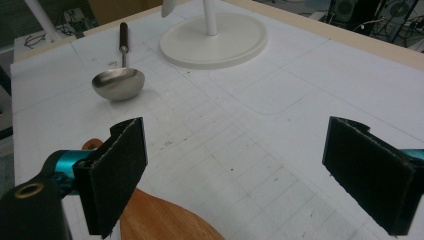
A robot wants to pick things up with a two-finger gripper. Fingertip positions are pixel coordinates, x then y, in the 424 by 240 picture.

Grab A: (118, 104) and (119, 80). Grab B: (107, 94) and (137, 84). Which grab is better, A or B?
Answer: A

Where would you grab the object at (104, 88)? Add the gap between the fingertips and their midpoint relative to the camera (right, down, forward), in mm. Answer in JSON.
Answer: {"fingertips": [[92, 97], [151, 82]], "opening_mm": 82, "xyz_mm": [-123, -42, 299]}

